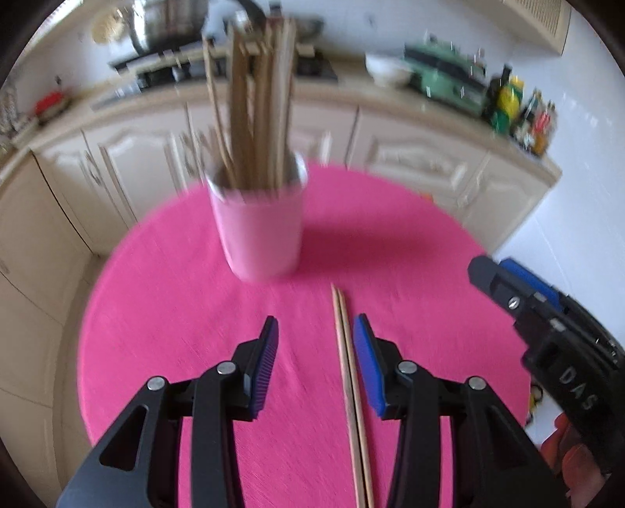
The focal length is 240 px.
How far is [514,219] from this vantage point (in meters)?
0.730

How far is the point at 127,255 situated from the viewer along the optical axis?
0.240m

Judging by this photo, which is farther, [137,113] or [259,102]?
[137,113]

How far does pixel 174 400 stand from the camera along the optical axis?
0.209ft

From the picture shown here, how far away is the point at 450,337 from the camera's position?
23.2 cm

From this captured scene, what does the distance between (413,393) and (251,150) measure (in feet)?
0.693

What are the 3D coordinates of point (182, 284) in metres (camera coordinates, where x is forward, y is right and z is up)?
(0.231, -0.142, -0.024)

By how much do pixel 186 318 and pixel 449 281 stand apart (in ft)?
1.021

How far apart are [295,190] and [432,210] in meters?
0.280

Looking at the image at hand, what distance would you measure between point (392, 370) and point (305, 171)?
0.527 feet

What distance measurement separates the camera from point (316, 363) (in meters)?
0.206

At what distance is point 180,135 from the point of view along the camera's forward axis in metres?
0.491

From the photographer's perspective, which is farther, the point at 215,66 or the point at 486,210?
the point at 486,210

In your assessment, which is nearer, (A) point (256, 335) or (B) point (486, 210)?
(A) point (256, 335)

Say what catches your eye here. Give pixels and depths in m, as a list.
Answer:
- tall pale pink cup (260, 235): 0.187 m
- round pink table mat (156, 313): 0.208 m

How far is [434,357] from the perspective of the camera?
0.715 feet

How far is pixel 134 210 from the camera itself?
70.1cm

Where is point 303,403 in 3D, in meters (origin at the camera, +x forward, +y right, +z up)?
(0.183, -0.009, -0.123)
